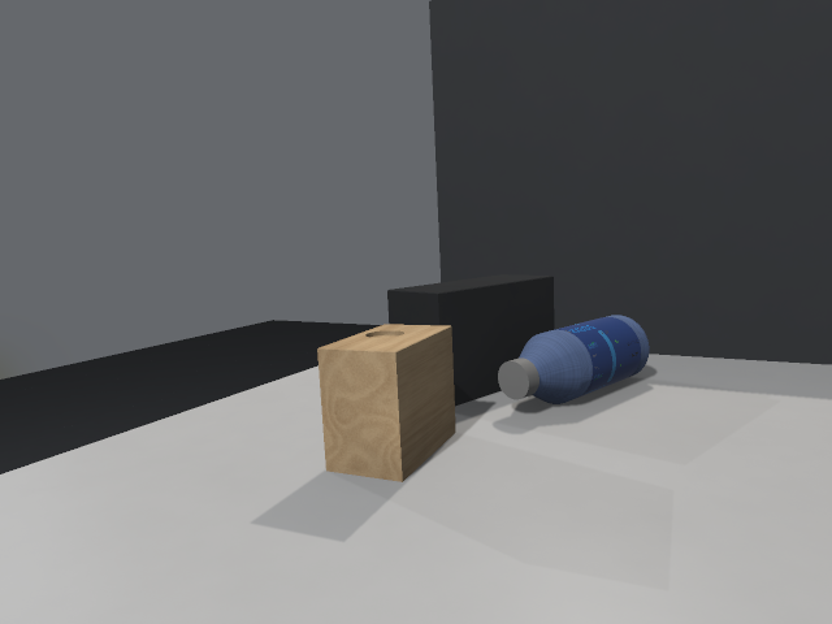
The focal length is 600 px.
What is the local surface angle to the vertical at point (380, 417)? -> 0 deg
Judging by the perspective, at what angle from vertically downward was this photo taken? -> 82 deg
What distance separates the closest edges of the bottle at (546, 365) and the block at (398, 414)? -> 5.2cm
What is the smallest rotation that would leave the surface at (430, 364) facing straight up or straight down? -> 90 deg
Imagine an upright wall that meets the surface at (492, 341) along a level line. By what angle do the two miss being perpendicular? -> 90 deg
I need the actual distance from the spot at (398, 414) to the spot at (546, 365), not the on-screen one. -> 15.9cm
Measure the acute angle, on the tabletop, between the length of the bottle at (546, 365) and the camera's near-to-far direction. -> 48 deg
